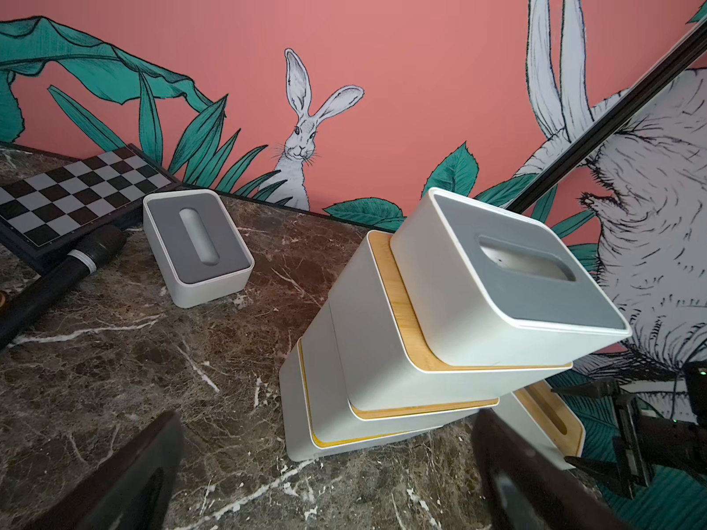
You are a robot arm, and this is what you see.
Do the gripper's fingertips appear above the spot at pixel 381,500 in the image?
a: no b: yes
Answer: b
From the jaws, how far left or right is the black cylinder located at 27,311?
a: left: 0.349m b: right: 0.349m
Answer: a
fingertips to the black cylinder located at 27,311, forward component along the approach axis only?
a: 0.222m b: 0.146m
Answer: a
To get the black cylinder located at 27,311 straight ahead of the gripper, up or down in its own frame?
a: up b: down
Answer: b
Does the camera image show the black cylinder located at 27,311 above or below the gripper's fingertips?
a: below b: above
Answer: b
